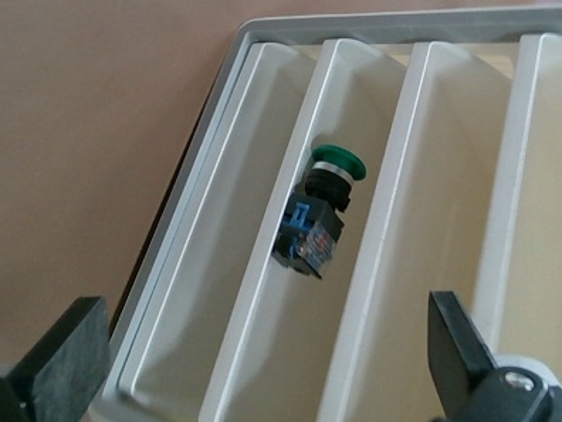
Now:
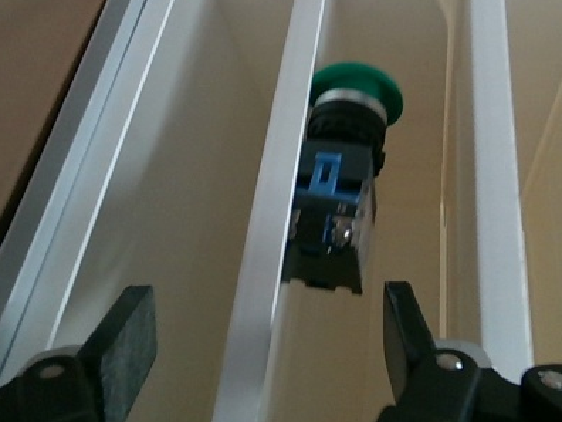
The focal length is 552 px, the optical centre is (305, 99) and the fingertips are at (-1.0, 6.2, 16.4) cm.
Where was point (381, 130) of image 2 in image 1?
[344, 187]
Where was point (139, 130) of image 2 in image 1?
[229, 166]
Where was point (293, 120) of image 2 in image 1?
[287, 180]
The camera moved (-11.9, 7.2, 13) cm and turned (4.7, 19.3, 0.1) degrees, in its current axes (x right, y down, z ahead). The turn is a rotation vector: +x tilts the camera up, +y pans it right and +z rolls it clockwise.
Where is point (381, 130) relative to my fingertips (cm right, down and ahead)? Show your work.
Same point in image 1: (344, 187)
Lens distortion: small
Corrected for the turn = (344, 187) rotated by (-4.7, -19.3, -0.1) degrees = (154, 239)
Shift in x = 154 − 381 = -227 px
Pixels from centre = 154 − 305 = -151 px
Depth = (focal length × move right − pixels from centre × move ahead) ÷ shift = (552 × (-11.9) − (-151) × 13) ÷ (-227) = (-6568.8 − (-1963)) ÷ (-227) = -4605.8 ÷ (-227) = 20.3 cm
Right of the camera = (x − centre x) × depth ÷ focal length = (381 − 305) × 20.3 ÷ 552 = 2.8 cm
Down from the camera = (y − centre y) × depth ÷ focal length = (130 − 99) × 20.3 ÷ 552 = 1.1 cm
Offset = (right, down, depth) − fingertips = (2.8, 1.1, 20.3) − (-1.0, 6.2, 16.4) = (3.8, -5.1, 3.9) cm
Between the fingers? no
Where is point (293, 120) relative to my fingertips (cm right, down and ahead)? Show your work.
Same point in image 1: (287, 180)
Lens distortion: small
Corrected for the turn = (287, 180) rotated by (-4.7, -19.3, -0.1) degrees = (89, 235)
Shift in x = 89 − 293 = -204 px
Pixels from centre = 89 − 305 = -216 px
Depth = (focal length × move right − pixels from centre × move ahead) ÷ shift = (552 × (-11.9) − (-216) × 13) ÷ (-204) = (-6568.8 − (-2808)) ÷ (-204) = -3760.8 ÷ (-204) = 18.4 cm
Right of the camera = (x − centre x) × depth ÷ focal length = (293 − 305) × 18.4 ÷ 552 = -0.4 cm
Down from the camera = (y − centre y) × depth ÷ focal length = (120 − 99) × 18.4 ÷ 552 = 0.7 cm
Offset = (right, down, depth) − fingertips = (-0.4, 0.7, 18.4) − (-1.0, 6.2, 16.4) = (0.6, -5.5, 2.0) cm
Between the fingers? no
